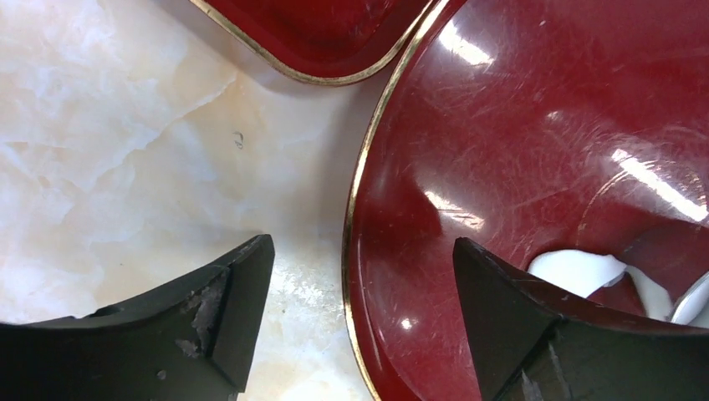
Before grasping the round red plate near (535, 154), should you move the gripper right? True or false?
true
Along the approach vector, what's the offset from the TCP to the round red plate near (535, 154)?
Still 3.5 centimetres.
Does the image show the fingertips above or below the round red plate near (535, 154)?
In the image, the fingertips are below the round red plate near (535, 154).
